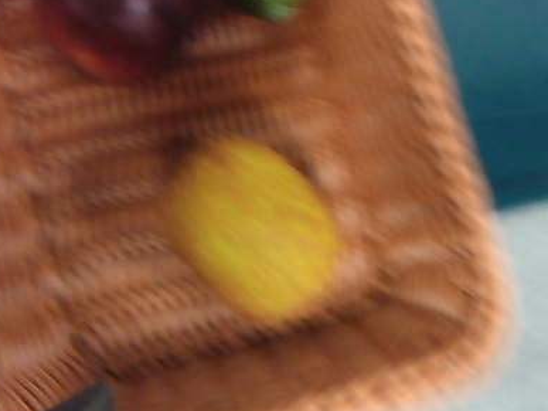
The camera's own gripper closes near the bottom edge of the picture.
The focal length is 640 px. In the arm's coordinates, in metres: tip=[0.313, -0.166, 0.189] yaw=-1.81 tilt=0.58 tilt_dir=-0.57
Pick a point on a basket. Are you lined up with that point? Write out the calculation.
Basket: pixel (347, 391)
Going straight down, the gripper lands at: (293, 383)
Error right in the picture ≈ 0.017 m
Error up in the picture ≈ -0.002 m
Picture right, in the arm's axes = (cos(yaw), sin(yaw)) = (cos(-1.81), sin(-1.81)) = (-0.237, -0.972)
Picture up, in the arm's axes = (-sin(yaw), cos(yaw)) = (0.972, -0.237)
Move = error right * picture right + error up * picture up = 0.017 * (-0.237, -0.972) + (-0.002) * (0.972, -0.237) = (-0.006, -0.016) m
New position = tip + move = (0.313, -0.166) + (-0.006, -0.016) = (0.307, -0.182) m
Length of the move = sqrt((-0.006)^2 + (-0.016)^2) = 0.017 m
Lined up (within 0.02 m)? 0.017 < 0.02, so yes
